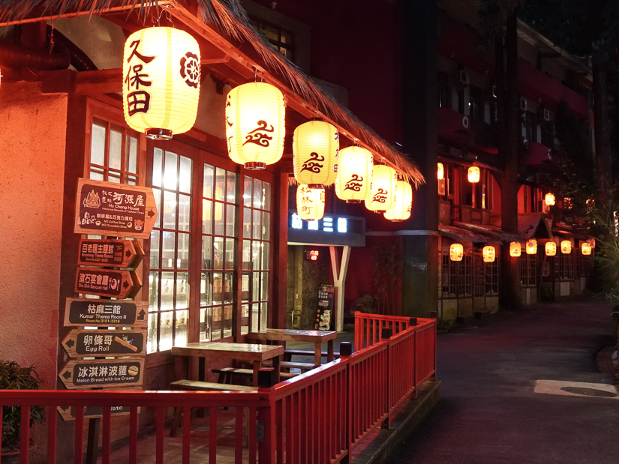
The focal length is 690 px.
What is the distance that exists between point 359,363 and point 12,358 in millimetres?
3179

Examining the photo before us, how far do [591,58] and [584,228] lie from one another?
9998 mm

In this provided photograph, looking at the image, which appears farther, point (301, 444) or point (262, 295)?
point (262, 295)

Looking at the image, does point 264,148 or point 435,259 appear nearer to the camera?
point 264,148

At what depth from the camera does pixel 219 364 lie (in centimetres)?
988

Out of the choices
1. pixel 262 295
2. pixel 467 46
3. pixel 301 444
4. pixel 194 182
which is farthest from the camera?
pixel 467 46

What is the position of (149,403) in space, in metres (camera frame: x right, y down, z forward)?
(-0.90, 0.96, 3.88)

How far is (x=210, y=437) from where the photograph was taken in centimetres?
391

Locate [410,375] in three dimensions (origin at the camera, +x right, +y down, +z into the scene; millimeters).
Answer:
(1333, 1908, 9233)

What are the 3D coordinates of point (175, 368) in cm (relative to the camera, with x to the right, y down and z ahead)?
(-162, 166, 841)

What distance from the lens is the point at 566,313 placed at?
1156 inches

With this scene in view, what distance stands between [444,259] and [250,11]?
12.5 m

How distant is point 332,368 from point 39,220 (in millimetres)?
3036

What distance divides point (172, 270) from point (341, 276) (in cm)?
1368

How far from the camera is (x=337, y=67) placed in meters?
23.2

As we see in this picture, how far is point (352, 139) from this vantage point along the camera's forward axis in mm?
10070

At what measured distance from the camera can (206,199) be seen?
9.26 metres

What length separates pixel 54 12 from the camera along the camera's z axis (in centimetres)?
506

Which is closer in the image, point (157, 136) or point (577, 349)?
point (157, 136)

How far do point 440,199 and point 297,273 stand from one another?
8081mm

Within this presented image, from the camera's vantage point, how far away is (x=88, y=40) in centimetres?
708

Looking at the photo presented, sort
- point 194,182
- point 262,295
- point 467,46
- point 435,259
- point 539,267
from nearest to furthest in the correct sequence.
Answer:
1. point 194,182
2. point 262,295
3. point 435,259
4. point 467,46
5. point 539,267

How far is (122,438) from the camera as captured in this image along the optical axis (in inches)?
288
